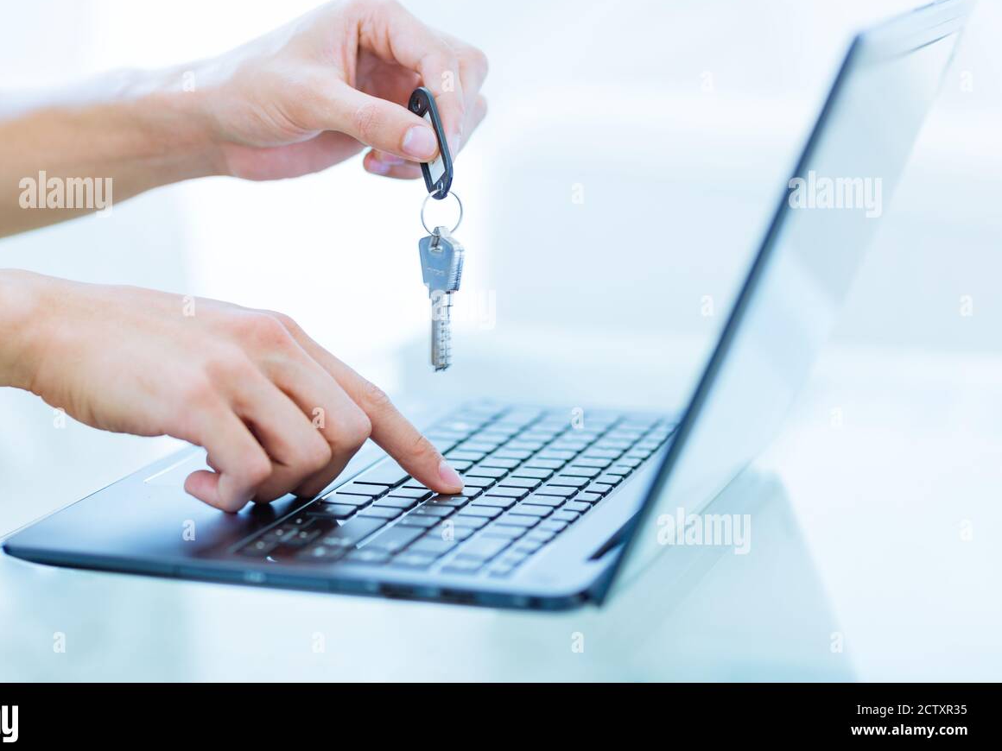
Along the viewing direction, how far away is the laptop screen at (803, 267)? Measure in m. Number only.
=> 0.719
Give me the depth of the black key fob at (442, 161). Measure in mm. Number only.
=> 891
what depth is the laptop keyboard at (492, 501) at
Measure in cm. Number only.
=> 77.2
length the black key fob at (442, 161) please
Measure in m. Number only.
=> 0.052
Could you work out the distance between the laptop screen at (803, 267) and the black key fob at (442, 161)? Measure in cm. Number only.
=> 22.6
